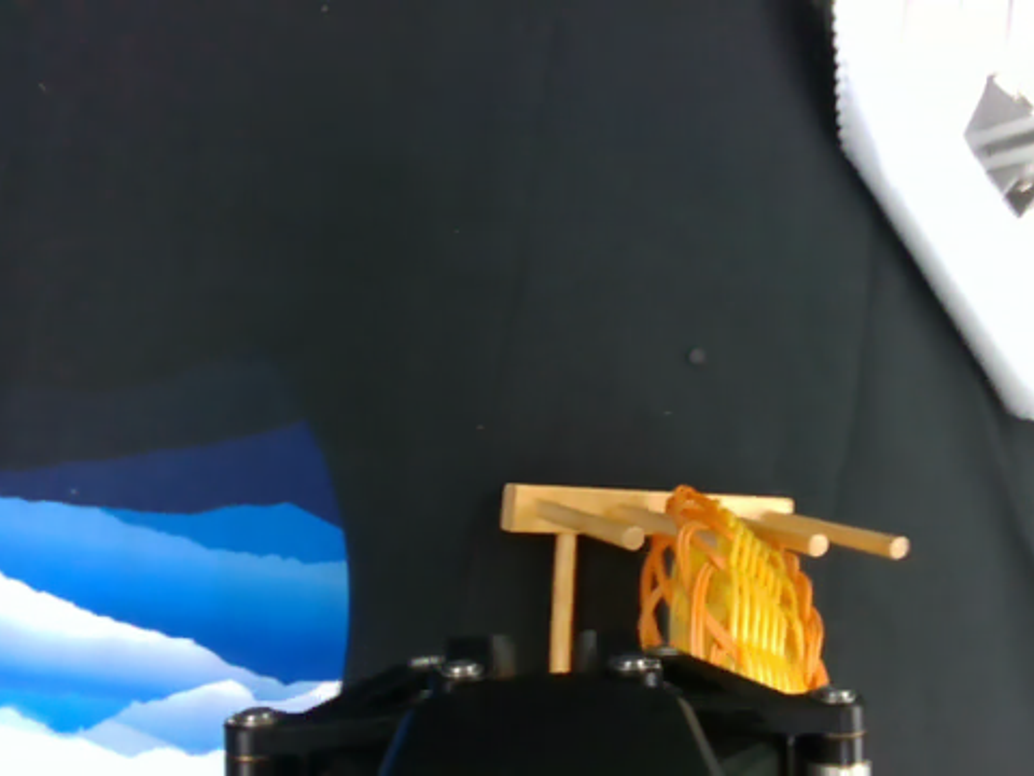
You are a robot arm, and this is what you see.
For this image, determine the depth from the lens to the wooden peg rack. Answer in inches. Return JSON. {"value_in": 17.7}
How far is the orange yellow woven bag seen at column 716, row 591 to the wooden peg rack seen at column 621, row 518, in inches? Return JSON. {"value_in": 5.4}
